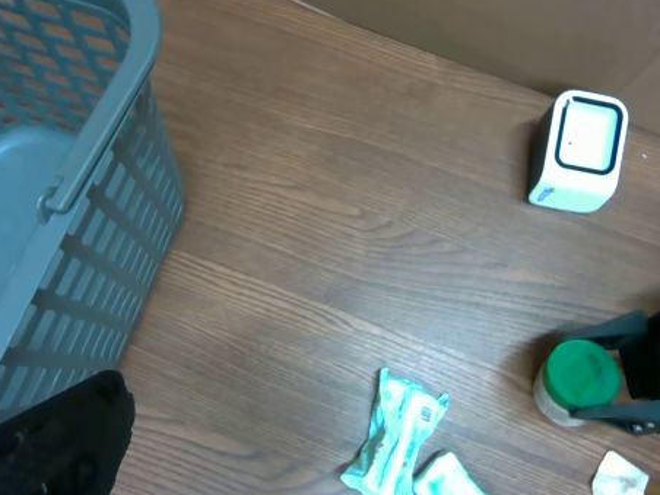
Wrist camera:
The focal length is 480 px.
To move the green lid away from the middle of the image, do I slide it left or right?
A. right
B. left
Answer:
A.
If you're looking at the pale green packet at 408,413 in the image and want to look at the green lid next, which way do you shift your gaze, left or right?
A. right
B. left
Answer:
A.
